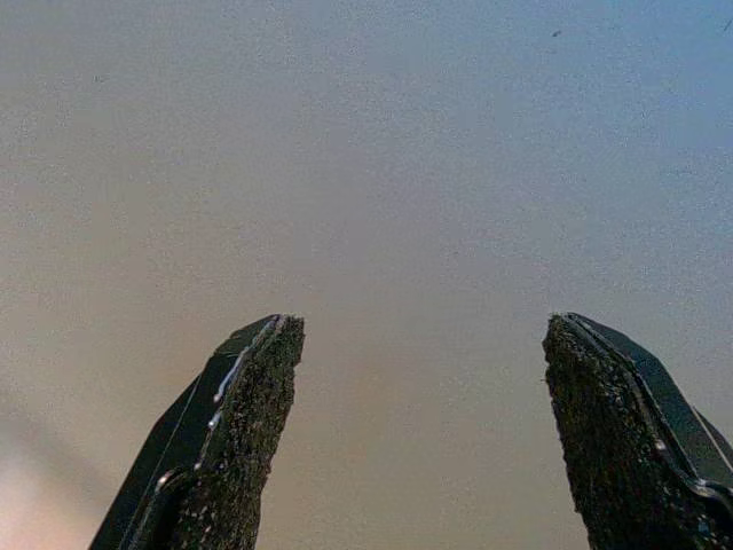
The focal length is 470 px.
* **the spot at [701, 517] depth:** 0.065 m
* **farther target (the spot at [180, 477], the spot at [119, 77]):** the spot at [119, 77]
* **nearest pick (the spot at [612, 353], the spot at [557, 130]):** the spot at [612, 353]
